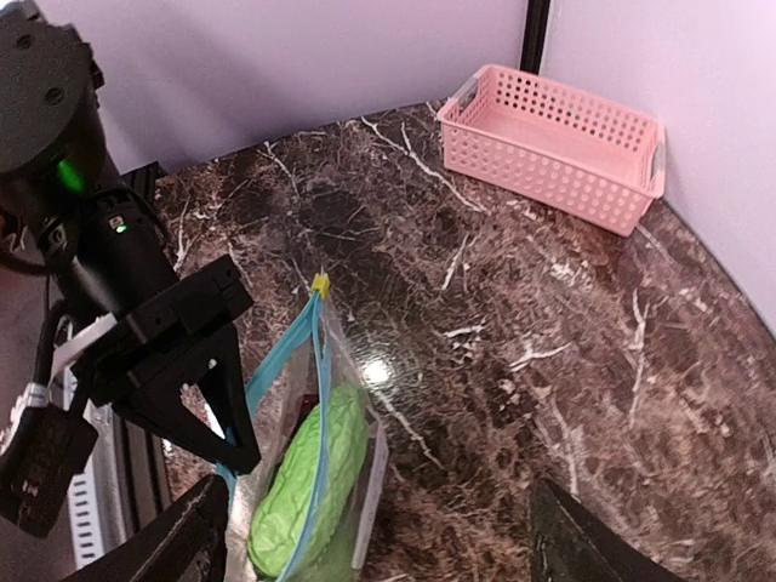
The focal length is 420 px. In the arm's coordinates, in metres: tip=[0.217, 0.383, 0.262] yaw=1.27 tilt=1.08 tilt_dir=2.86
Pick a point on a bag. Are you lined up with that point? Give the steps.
Bag: pixel (303, 509)
Going straight down, the gripper lands at: (389, 538)
Gap right in the picture ≈ -0.041 m
Gap up in the picture ≈ 0.008 m
Picture right, in the arm's axes = (cos(yaw), sin(yaw)) = (cos(1.27), sin(1.27)) = (0.296, 0.955)
Picture up, in the arm's axes = (-sin(yaw), cos(yaw)) = (-0.955, 0.296)
Move = gap right × picture right + gap up × picture up = -0.041 × (0.296, 0.955) + 0.008 × (-0.955, 0.296) = (-0.020, -0.037) m
Target = tip + move = (0.217, 0.383) + (-0.020, -0.037) = (0.197, 0.346) m
Length of the move = √((-0.020)² + (-0.037)²) = 0.042 m
Lined up (within 0.02 m)? 0.042 ≥ 0.02, so no
